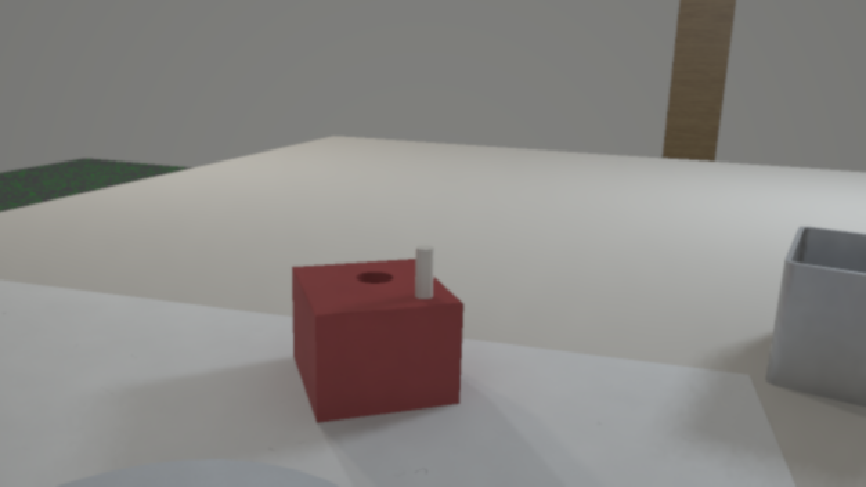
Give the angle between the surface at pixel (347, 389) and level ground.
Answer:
90 deg.
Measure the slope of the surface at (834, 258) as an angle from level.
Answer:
90 deg.
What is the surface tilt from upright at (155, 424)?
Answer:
90 deg.
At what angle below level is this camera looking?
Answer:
15 deg.
